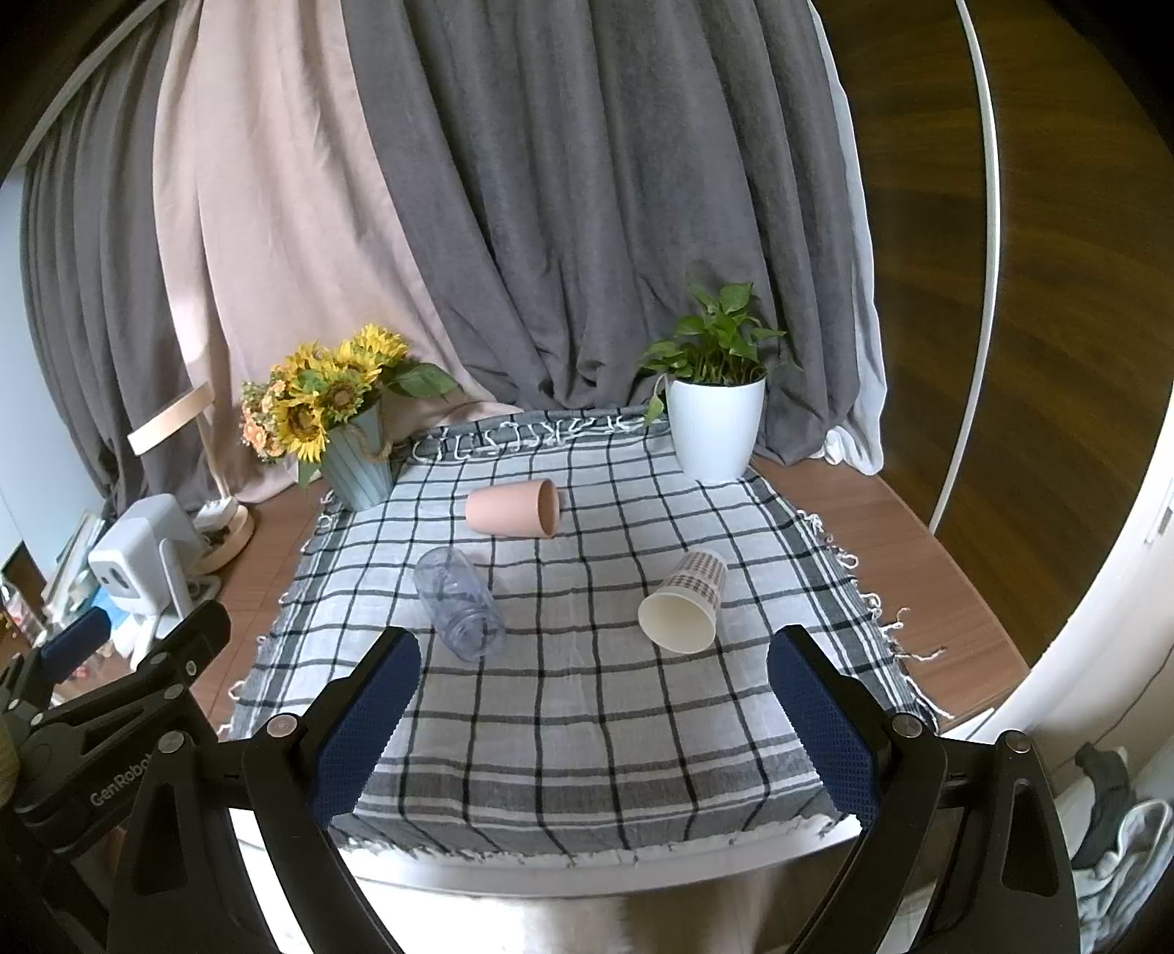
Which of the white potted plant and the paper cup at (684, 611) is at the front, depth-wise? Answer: the paper cup
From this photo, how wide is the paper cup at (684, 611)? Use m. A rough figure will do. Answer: around 0.07 metres
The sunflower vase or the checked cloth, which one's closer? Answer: the checked cloth
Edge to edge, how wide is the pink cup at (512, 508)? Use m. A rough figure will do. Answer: around 0.07 metres
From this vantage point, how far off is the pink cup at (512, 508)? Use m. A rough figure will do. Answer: around 0.54 metres
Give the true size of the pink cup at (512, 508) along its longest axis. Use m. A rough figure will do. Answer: around 0.12 metres
